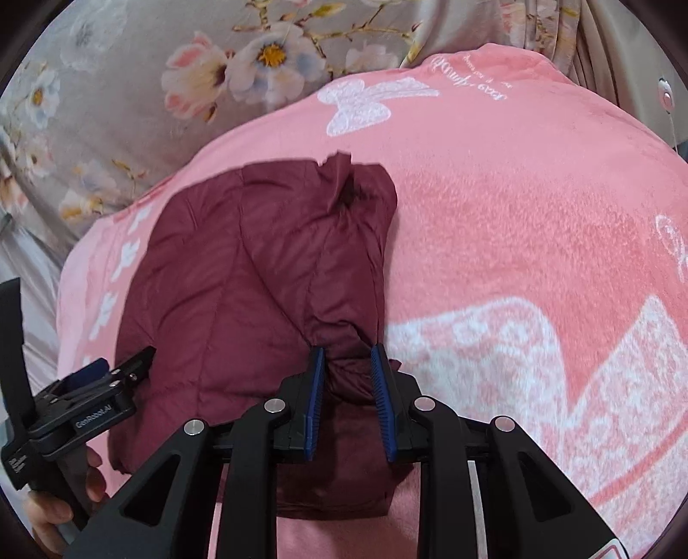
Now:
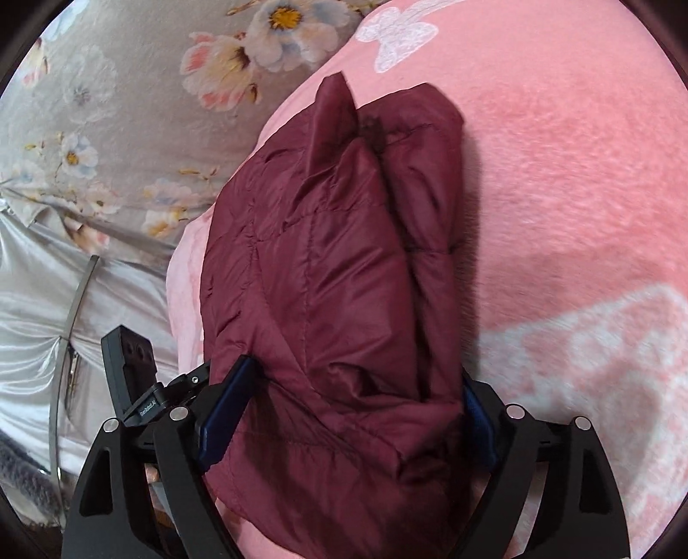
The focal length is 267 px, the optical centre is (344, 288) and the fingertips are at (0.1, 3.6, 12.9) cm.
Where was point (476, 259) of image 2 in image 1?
[388, 281]
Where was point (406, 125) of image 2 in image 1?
[363, 192]
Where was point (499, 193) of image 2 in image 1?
[407, 243]
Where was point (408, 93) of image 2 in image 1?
[365, 169]
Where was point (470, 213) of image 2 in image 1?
[387, 253]
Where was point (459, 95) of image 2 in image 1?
[391, 173]
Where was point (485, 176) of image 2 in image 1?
[399, 231]
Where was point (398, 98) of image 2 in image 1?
[359, 171]
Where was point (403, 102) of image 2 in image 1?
[364, 176]
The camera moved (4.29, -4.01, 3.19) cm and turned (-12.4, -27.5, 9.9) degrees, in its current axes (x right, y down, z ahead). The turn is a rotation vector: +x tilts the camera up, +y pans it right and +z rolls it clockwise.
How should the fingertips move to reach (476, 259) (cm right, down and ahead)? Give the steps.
In image 1: (388, 281)
Lens distortion: small
Corrected for the turn = (388, 281) rotated by (12.4, 27.5, -9.9) degrees = (540, 189)
Parallax in y = 189 - 259 = -70 px
Pixels from centre = 189 - 288 = -99 px
Depth = (focal length · move down - pixels from centre · move ahead) / parallax = (267 · (-4.01) - (-99) · 3.19) / (-70) = (-1070.67 - (-315.81)) / (-70) = -754.86 / (-70) = 10.8 cm
Right of the camera ≈ 5.9 cm
Down from the camera ≈ -1.3 cm
Offset = (right, down, depth) - fingertips = (5.9, -1.3, 10.8) - (0.1, 3.6, 12.9) = (5.8, -4.9, -2.1) cm
Between the fingers? no
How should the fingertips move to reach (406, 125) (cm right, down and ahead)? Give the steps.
In image 1: (363, 192)
Lens distortion: too large to triangulate
Depth by eye ≈ 11.2 cm
Right of the camera ≈ 3.1 cm
Down from the camera ≈ -8.1 cm
Offset = (right, down, depth) - fingertips = (3.1, -8.1, 11.2) - (0.1, 3.6, 12.9) = (3.0, -11.7, -1.7) cm
Between the fingers? no
